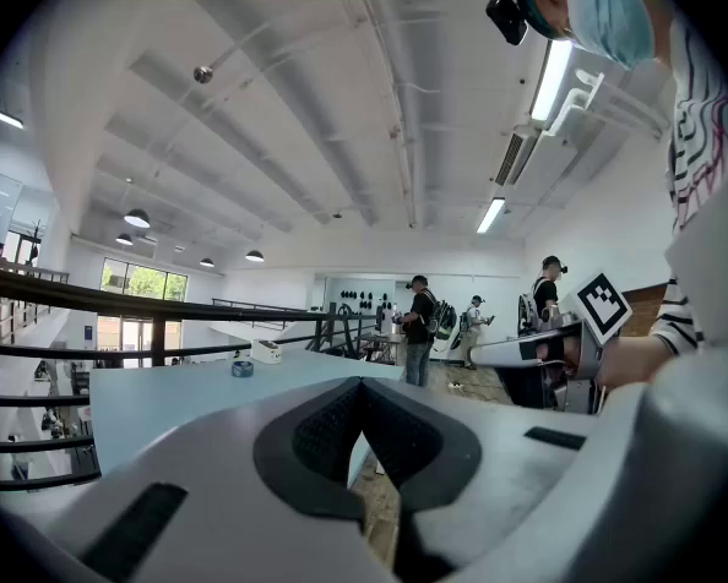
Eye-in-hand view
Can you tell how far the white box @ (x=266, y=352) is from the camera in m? 0.86 metres
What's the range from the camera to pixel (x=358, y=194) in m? 3.97 metres
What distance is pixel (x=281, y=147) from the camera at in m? 2.64 metres
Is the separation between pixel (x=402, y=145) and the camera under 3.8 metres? yes
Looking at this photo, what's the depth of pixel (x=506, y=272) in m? 4.05 metres
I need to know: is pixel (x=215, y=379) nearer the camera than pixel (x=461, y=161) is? yes
